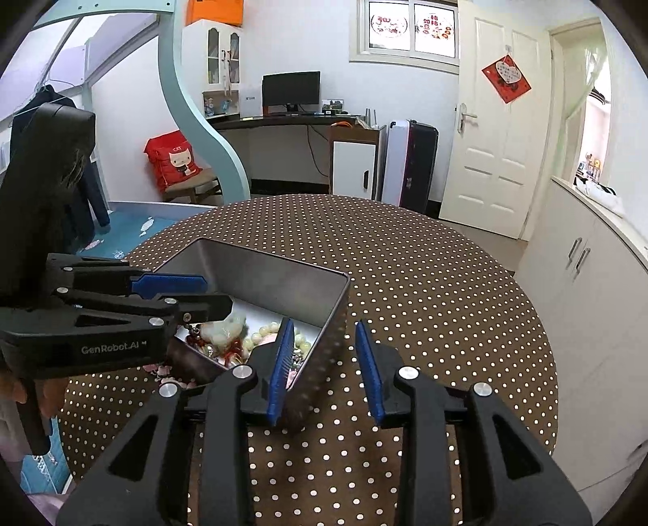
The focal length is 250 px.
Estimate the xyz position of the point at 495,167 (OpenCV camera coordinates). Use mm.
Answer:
(1377, -768, 1541)

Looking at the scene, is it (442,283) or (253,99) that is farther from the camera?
(253,99)

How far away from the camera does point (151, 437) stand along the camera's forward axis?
0.152 ft

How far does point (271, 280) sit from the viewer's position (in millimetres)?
196

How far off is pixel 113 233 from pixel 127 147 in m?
0.722

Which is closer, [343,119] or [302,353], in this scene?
[302,353]

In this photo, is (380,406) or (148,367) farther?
(148,367)

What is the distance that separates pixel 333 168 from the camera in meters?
1.515

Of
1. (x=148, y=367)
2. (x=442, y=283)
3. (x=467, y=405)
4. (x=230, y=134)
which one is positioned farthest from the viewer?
(x=230, y=134)

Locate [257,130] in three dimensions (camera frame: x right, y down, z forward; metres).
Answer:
(-0.623, -1.269, 2.083)

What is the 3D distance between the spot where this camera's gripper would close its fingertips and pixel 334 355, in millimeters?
50

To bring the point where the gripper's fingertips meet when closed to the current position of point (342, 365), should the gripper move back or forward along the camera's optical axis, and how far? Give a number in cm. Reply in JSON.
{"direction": "forward", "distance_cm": 5.3}

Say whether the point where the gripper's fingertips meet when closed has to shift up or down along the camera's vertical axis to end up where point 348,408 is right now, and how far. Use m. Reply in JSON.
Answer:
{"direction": "down", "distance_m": 0.064}

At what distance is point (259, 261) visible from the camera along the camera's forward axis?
7.52 inches

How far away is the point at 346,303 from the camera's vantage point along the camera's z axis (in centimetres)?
16.3

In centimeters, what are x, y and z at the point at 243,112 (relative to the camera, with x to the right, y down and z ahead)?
(-74.1, -141.0, 193.4)

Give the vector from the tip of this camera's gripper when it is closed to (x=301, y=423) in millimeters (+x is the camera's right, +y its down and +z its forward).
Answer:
(-16, 68, 10)

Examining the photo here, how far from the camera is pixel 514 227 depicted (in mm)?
1723

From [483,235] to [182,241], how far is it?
2174 millimetres

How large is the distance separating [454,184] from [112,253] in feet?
7.476

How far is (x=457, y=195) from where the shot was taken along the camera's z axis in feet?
5.914

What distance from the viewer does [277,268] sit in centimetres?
18.7

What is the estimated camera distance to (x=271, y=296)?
209 mm

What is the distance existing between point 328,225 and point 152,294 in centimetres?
26.7

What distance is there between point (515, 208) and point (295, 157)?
204.4 centimetres

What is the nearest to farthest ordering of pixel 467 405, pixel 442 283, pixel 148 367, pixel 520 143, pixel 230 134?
pixel 467 405 → pixel 148 367 → pixel 442 283 → pixel 520 143 → pixel 230 134
